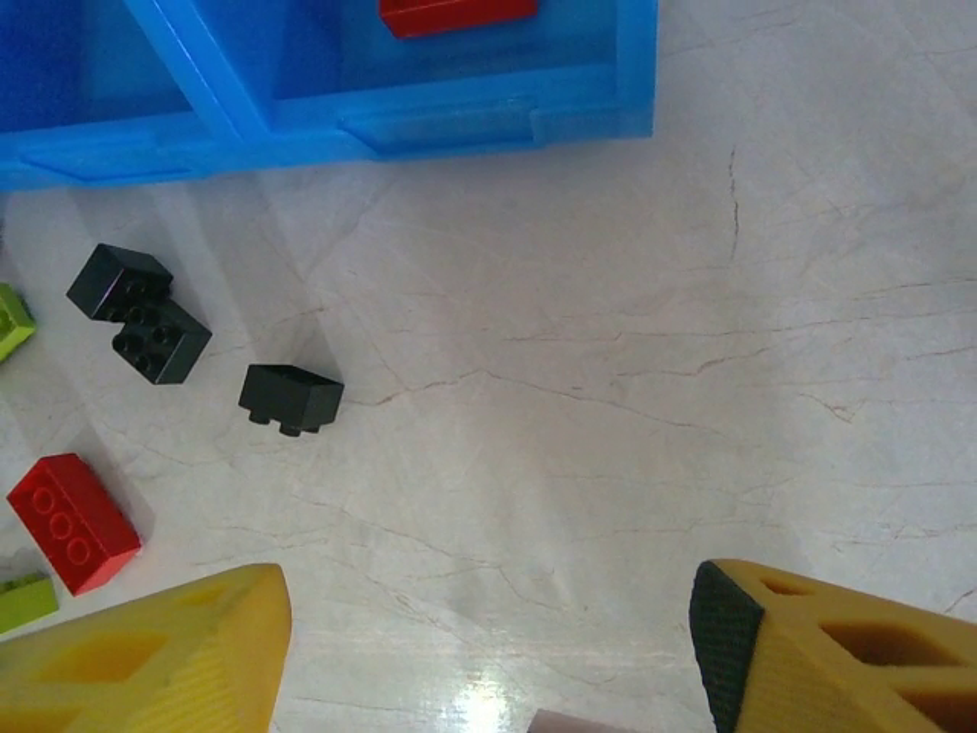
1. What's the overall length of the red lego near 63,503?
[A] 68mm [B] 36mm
[A] 68mm
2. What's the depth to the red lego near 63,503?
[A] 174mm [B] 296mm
[B] 296mm
